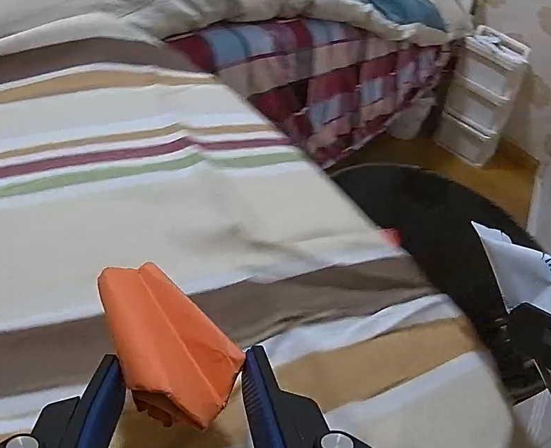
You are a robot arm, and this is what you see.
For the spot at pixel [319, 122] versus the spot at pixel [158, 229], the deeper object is the spot at pixel [319, 122].
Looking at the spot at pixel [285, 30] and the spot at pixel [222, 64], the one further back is the spot at pixel [285, 30].
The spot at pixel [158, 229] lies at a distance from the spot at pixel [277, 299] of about 7 cm.
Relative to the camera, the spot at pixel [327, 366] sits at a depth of 15 cm.
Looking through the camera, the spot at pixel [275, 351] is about 16 cm away.
